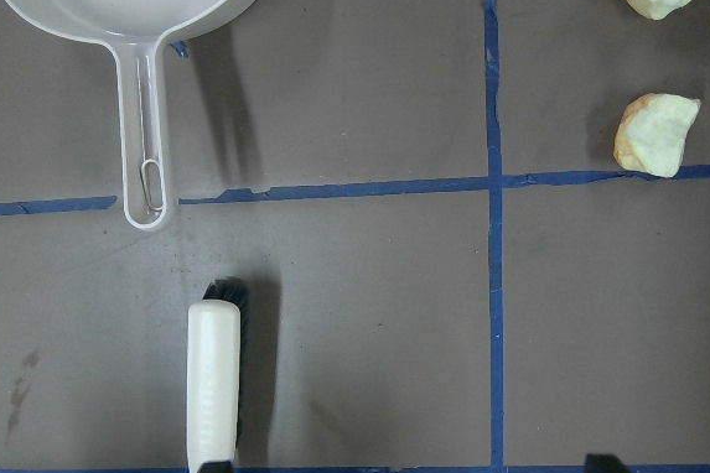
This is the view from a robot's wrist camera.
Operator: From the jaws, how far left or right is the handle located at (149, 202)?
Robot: left: 0.155 m
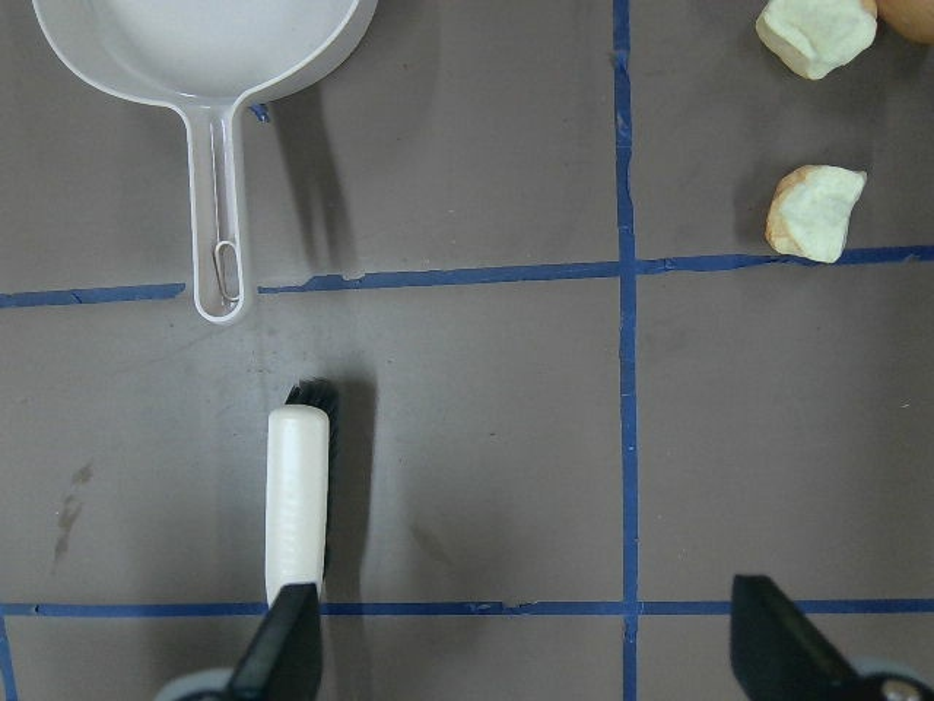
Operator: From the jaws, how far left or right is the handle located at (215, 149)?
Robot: left: 0.160 m
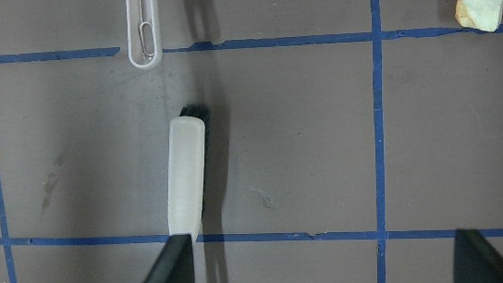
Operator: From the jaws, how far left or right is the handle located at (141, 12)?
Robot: left: 0.158 m
